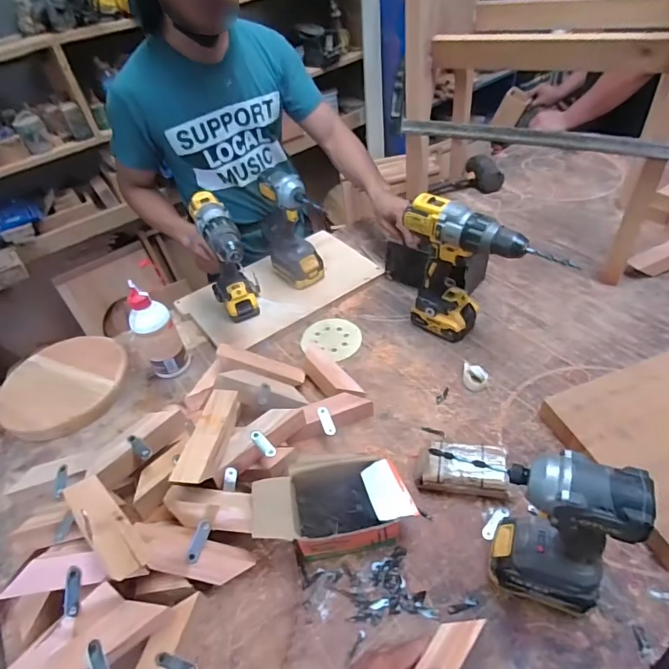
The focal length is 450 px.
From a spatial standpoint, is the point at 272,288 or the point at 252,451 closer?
the point at 252,451

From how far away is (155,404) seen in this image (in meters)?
0.86

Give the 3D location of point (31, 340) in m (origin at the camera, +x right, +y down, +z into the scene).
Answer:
(-1.318, 0.025, 1.955)

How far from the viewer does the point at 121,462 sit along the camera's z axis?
2.069ft

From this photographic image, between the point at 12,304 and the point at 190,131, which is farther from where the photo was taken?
the point at 12,304

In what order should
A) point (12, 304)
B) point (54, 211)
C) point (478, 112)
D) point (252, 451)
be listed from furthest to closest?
point (478, 112) → point (12, 304) → point (54, 211) → point (252, 451)

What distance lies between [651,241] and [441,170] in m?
0.55

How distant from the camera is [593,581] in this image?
49.5 centimetres

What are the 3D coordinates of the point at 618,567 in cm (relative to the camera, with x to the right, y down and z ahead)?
(35.8, 29.4, 57.3)

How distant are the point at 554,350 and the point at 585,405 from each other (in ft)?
0.48

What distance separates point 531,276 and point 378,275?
13.11 inches

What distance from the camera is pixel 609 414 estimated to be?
27.19 inches

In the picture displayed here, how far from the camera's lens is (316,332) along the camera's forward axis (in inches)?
36.86

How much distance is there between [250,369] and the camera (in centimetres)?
79.9

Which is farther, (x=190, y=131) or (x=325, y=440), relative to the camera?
(x=190, y=131)

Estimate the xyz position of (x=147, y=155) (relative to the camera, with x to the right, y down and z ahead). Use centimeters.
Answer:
(-43.3, -41.3, 104.8)

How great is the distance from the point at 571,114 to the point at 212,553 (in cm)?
154.3

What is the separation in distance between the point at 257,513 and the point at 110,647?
8.24 inches

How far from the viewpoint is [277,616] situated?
577 mm

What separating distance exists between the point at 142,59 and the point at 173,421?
76.7 centimetres

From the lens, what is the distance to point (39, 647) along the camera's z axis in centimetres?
52.5

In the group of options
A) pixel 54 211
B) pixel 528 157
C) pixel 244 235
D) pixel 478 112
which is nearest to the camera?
pixel 244 235

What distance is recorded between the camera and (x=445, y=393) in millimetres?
795
